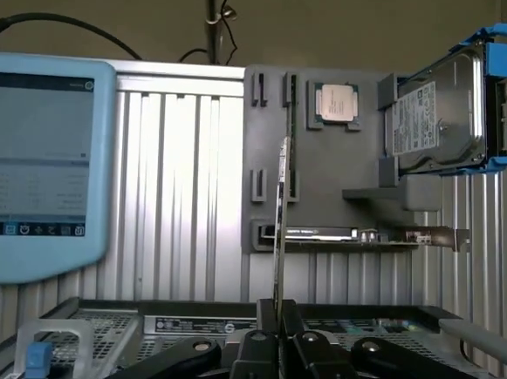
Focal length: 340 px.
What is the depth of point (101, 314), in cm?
35.5
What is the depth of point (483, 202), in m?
0.43
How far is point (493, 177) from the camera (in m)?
0.43
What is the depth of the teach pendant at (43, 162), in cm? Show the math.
Actual span ≈ 22.3 cm
Edge pixels: (43, 56), (43, 277)
Span in pixels = 277 - 56 = 221 px
Distance from the camera = focal length * actual span / span in pixels = 340 * 22.3 / 221 = 34.3 cm
